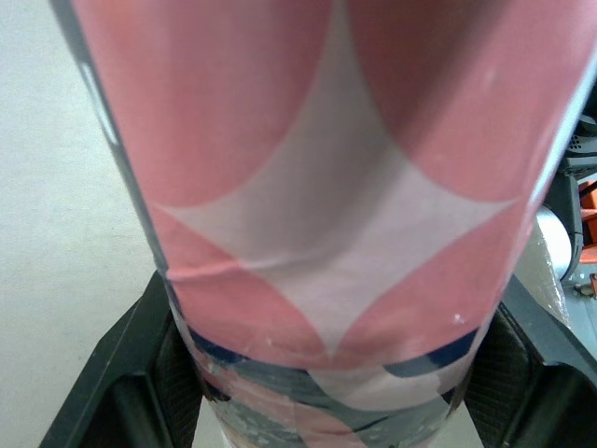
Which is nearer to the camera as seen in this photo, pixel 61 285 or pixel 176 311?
pixel 176 311

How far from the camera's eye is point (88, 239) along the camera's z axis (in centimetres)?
11.0

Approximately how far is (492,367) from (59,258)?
11.5 cm

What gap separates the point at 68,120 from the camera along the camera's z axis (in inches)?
4.75

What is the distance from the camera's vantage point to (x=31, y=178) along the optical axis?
0.113m

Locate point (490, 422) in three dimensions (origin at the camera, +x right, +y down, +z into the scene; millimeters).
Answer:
(36, 37, 68)

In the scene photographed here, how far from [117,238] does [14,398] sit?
0.048 meters

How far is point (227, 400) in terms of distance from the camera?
6.5cm

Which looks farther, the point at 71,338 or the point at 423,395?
the point at 71,338

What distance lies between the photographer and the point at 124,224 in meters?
0.113

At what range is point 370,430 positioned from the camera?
2.42 inches

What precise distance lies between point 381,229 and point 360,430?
0.036 metres

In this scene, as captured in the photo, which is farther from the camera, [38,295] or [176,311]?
[38,295]

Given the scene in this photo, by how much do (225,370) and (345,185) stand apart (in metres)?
0.037

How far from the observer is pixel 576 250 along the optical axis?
0.314 meters

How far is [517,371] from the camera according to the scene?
6.1 centimetres

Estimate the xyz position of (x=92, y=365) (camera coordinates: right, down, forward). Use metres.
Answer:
(-0.035, 0.024, 0.061)

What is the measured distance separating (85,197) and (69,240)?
1.4 cm

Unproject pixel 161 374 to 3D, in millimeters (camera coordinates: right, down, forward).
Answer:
(-23, 25, 62)

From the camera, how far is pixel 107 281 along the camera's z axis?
10.7 centimetres

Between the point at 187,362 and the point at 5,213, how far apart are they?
0.270 feet
